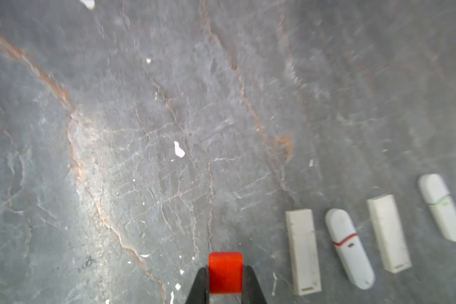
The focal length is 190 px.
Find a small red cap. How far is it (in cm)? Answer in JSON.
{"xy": [225, 264], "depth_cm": 9.0}
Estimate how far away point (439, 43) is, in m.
0.184
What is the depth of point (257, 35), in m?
0.154
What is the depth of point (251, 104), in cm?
14.9
